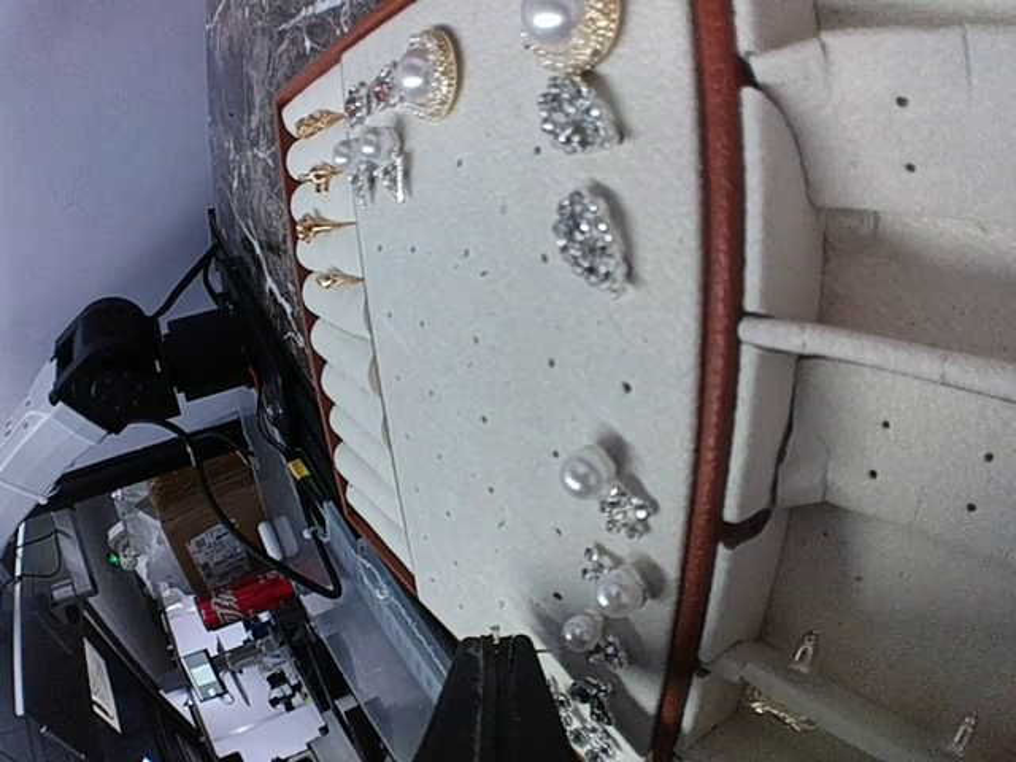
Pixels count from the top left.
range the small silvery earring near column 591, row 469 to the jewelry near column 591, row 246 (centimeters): 3
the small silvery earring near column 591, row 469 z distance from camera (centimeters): 7
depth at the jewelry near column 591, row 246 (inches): 2
